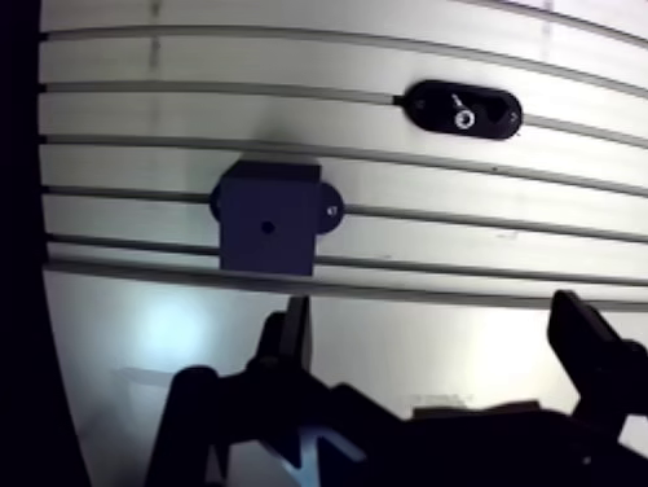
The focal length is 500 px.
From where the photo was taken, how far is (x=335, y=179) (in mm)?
435

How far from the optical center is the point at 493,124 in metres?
0.391

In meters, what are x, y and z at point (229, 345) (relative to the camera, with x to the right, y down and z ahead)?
(-0.094, 0.100, 0.478)

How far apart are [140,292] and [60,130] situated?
6.92 inches

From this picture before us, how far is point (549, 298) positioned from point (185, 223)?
36.8cm

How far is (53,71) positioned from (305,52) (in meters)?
0.240

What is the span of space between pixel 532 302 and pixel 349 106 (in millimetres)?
265

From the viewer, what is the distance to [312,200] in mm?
368

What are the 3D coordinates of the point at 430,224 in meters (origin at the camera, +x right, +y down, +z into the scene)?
(0.097, -0.017, 0.446)

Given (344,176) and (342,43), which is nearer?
(342,43)

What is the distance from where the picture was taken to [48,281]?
1.485 feet

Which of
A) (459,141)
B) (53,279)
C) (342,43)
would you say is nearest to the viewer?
(342,43)

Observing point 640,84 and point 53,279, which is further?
point 53,279

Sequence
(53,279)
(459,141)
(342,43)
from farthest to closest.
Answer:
1. (53,279)
2. (459,141)
3. (342,43)

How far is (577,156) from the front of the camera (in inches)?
16.59

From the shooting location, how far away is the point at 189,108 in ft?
1.355

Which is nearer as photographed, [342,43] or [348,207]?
[342,43]

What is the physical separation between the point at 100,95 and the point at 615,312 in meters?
0.561

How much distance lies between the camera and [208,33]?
395 millimetres

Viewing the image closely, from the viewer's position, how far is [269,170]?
395 millimetres

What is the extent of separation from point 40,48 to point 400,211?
1.238 ft

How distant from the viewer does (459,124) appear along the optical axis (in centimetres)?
39.7

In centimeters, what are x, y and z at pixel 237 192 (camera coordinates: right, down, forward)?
(-6.5, -3.8, 36.6)
